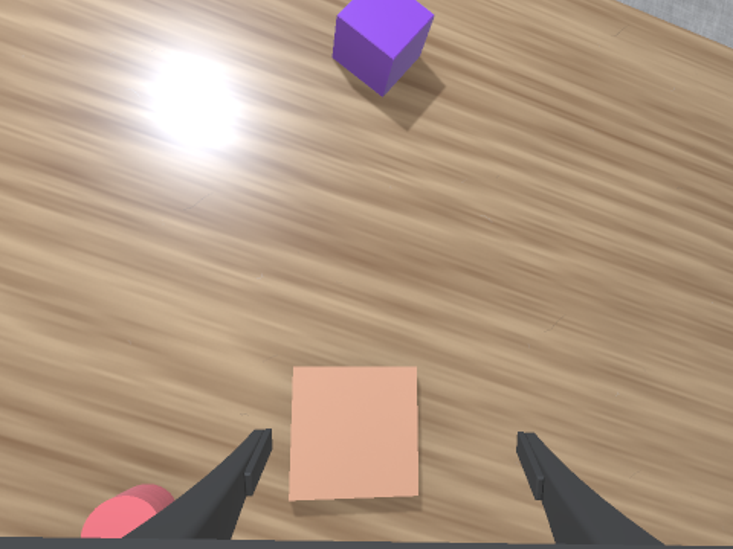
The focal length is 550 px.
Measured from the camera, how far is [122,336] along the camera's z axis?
0.217 meters

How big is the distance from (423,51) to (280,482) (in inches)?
7.96

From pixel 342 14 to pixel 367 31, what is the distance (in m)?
0.012

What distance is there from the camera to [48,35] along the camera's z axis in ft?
0.790

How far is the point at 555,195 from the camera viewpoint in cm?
25.5

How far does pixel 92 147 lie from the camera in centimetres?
23.2

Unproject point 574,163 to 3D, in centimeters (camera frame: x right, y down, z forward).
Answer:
(10.0, -5.3, 26.0)

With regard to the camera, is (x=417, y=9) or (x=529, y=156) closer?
(x=417, y=9)

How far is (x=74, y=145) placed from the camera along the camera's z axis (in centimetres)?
23.1

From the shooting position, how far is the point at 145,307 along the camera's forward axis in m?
0.221

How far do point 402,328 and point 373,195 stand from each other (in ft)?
0.196

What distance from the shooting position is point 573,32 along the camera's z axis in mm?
277

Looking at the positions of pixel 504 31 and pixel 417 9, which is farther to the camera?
pixel 504 31

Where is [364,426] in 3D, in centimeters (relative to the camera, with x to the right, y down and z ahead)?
(-0.1, 5.9, 21.3)

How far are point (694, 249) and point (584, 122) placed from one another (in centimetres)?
8.1

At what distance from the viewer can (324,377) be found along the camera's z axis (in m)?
0.215
